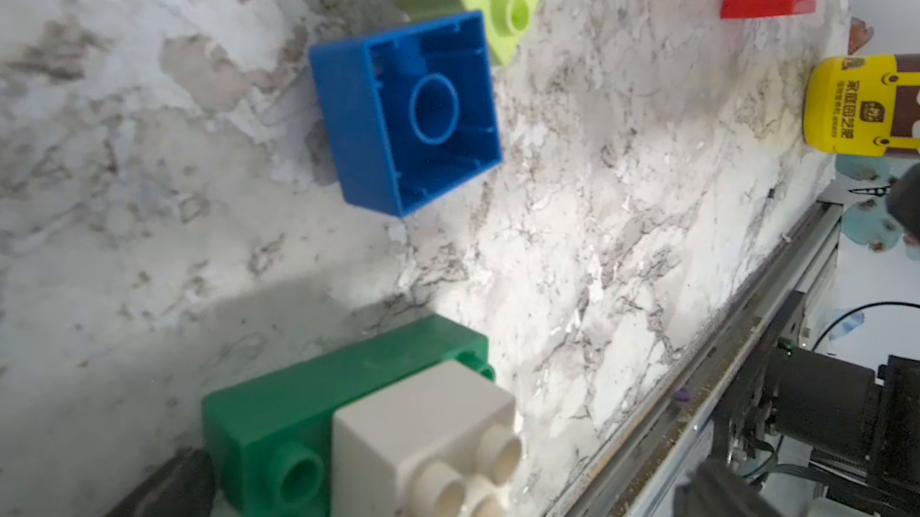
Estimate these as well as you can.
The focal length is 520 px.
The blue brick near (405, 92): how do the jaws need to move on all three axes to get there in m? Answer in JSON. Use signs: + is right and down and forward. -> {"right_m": -0.007, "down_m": -0.058, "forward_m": 0.034}
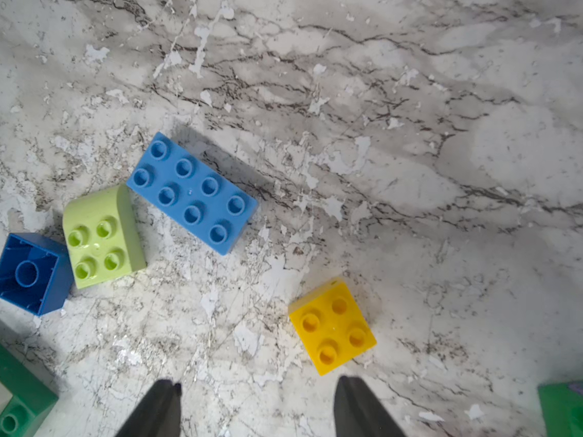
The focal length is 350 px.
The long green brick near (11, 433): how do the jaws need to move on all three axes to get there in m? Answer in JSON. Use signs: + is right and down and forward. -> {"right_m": -0.123, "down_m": 0.090, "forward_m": 0.047}
